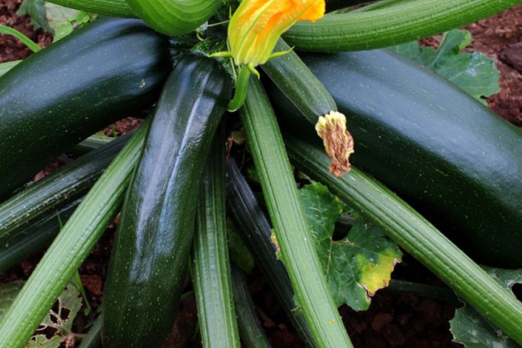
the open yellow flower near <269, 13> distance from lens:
67.1 cm
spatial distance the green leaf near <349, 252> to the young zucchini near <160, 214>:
18.6 cm
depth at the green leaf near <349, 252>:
88.0 cm
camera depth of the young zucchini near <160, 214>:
78.9 cm
